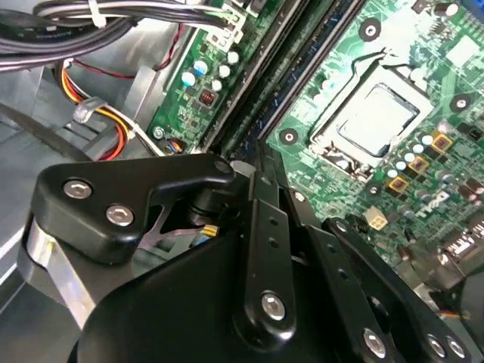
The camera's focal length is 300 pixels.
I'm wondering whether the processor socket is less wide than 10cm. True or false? true
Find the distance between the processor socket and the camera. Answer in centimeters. 18.0cm
